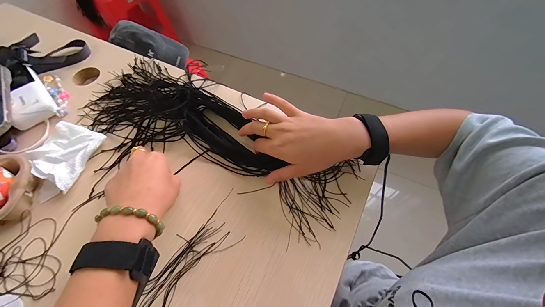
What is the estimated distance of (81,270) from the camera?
0.651ft

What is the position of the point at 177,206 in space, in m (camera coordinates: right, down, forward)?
(-0.139, 0.078, 0.353)

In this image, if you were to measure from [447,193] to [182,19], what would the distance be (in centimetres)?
200.2

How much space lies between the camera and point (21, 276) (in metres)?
0.309

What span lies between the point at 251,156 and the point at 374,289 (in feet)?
1.018

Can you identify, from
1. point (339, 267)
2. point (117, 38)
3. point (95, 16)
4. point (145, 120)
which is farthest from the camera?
point (95, 16)

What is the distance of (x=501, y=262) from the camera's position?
0.216m

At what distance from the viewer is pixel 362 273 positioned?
1.437 feet

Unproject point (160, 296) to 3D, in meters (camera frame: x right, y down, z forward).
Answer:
(-0.137, 0.176, 0.295)

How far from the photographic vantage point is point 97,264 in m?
0.201

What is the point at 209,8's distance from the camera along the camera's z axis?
169.7cm

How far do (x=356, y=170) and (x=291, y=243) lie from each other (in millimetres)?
152

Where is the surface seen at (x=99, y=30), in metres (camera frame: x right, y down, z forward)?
(-1.036, -0.738, 1.435)

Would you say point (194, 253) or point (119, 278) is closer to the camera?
point (119, 278)

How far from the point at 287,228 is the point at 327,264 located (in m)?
0.068

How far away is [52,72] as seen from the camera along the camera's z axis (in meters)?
0.498

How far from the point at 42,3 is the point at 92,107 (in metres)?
1.308

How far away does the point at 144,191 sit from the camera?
0.866 feet

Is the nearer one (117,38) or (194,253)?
(194,253)

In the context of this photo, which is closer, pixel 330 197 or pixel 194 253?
pixel 194 253

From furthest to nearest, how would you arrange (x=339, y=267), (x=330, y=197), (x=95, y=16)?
1. (x=95, y=16)
2. (x=330, y=197)
3. (x=339, y=267)

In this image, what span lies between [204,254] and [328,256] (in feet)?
0.533

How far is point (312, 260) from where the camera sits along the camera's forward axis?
314 mm
